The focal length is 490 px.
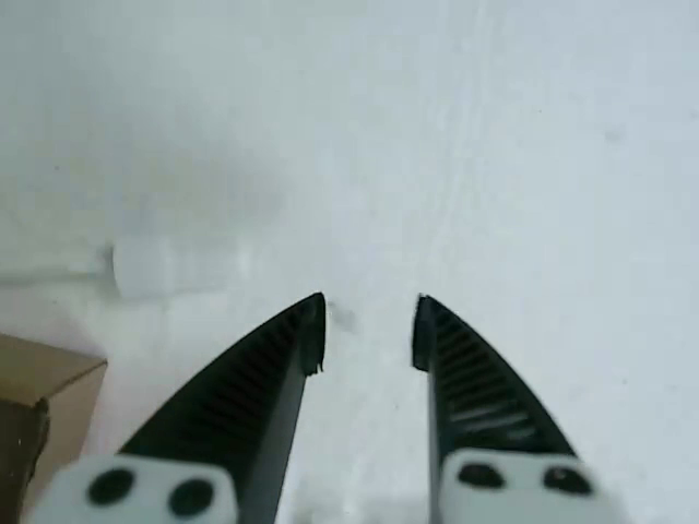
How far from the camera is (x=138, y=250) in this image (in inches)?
7.84

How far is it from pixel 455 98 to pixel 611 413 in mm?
162

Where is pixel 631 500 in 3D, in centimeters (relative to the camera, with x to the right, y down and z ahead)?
(13.3, 11.4, 22.9)

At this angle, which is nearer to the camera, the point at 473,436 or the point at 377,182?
the point at 473,436

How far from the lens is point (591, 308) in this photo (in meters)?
0.23

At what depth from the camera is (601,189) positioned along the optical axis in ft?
0.78

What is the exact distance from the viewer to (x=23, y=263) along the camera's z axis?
190 mm

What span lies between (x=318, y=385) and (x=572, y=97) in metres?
0.18

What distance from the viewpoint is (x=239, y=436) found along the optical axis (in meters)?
0.09

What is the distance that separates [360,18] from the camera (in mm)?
222

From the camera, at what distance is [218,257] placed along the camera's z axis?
0.20 m

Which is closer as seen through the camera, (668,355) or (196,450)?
(196,450)

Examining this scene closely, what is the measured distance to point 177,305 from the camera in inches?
7.87

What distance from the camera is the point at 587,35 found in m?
0.24

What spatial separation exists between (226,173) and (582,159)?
165mm

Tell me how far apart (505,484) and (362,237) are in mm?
147

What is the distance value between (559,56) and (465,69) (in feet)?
0.16

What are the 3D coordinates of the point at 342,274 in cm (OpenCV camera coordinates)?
(-0.1, 0.8, 21.2)

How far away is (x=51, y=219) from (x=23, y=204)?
0.01 m

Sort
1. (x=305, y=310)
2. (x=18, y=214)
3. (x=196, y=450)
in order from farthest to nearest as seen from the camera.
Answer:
(x=18, y=214)
(x=305, y=310)
(x=196, y=450)

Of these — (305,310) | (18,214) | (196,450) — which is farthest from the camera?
(18,214)

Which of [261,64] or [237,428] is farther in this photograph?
[261,64]

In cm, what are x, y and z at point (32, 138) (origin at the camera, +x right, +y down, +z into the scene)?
(-12.2, -4.6, 19.5)
